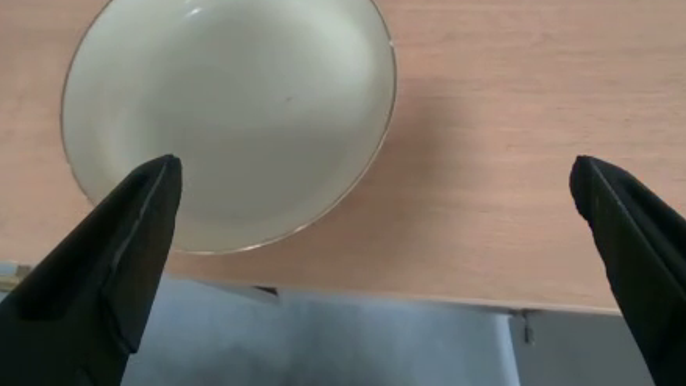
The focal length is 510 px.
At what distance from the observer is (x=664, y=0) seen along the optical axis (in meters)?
0.269

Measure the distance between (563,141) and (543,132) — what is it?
0.42 inches

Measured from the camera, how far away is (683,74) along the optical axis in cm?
25.6

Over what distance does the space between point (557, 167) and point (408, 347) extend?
29.31 inches

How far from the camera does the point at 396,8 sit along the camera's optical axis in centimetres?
28.7

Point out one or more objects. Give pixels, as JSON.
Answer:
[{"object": "dish", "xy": [227, 88]}]

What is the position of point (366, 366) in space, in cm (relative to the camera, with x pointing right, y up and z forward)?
(4.3, -31.6, 93.8)

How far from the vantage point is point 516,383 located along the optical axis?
35.24 inches

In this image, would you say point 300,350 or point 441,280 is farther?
point 300,350

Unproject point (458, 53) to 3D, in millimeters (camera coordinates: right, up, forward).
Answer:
(63, 76, 276)

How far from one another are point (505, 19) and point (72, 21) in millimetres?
256

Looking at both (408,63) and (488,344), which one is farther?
(488,344)

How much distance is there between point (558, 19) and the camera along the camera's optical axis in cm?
27.4

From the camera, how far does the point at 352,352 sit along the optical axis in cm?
94.6

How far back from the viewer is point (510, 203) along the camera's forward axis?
0.818 feet

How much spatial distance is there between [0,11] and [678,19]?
15.58 inches

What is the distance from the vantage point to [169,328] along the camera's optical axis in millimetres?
996
